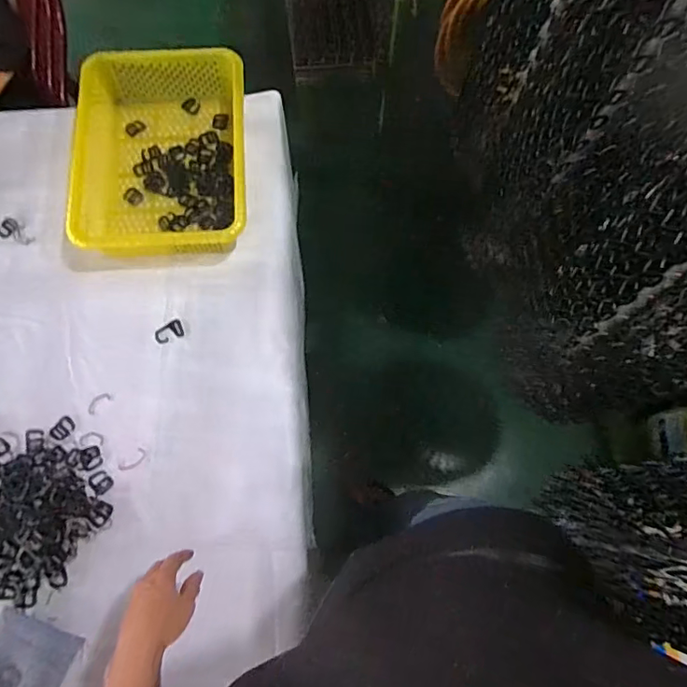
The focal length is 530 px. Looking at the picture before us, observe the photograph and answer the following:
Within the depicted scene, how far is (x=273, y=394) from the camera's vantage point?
2.611 ft

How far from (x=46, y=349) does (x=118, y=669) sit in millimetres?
498

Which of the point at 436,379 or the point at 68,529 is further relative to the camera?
the point at 436,379

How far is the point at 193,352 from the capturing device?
808 mm

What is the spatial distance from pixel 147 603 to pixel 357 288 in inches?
51.45

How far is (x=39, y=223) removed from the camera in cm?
86.6

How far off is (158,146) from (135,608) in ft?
2.415

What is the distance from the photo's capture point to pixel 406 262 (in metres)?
1.636

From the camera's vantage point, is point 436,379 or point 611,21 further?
point 436,379

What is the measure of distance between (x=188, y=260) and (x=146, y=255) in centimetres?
6.9

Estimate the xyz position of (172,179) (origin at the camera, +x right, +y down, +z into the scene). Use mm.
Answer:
(-290, -278, 902)

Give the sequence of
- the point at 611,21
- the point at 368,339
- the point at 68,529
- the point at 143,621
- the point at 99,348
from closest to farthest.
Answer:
1. the point at 143,621
2. the point at 611,21
3. the point at 68,529
4. the point at 99,348
5. the point at 368,339

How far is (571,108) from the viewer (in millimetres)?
720

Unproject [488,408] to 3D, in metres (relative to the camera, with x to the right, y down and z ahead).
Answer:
(0.383, 0.171, 1.400)

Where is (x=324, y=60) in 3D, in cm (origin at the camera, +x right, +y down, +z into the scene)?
(-5.6, -82.9, 155.4)

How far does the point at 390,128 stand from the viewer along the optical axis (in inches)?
61.64

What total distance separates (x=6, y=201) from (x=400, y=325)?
1.081m

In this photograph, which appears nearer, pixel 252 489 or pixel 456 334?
pixel 252 489

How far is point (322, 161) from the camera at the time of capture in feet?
5.484

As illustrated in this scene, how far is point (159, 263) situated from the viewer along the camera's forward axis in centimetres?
85.4

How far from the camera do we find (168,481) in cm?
74.7

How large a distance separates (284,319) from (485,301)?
75.4 cm

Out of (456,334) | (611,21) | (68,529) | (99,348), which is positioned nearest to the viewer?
(611,21)
